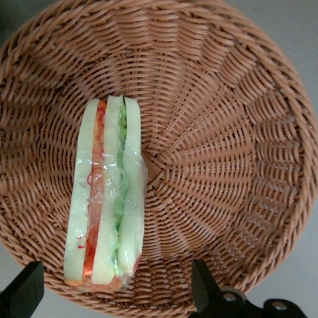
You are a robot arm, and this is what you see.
Query: Please identify which of the sandwich near (106, 195) and the reddish-brown basket near (238, 132) is nearest the camera.
Result: the sandwich
Query: Which one's further back, the surface at (82, 113) or the surface at (139, 238)?
Result: the surface at (82, 113)
Query: Ranking the surface at (181, 41) and the surface at (7, 277) by distance from the camera, which comes out farther?
Result: the surface at (7, 277)
Query: How much distance separates the camera from the surface at (229, 71)? Roughly is fine. Write numbers in words.
Result: eight inches
Query: Work out how far the surface at (151, 88) is from the camera's viewpoint. Roughly is fine. Write numbers in words.
Result: nine inches
Query: Please tell me the depth of the surface at (46, 85) as seen from the camera. Roughly is fine. Write numbers in words.
Result: nine inches
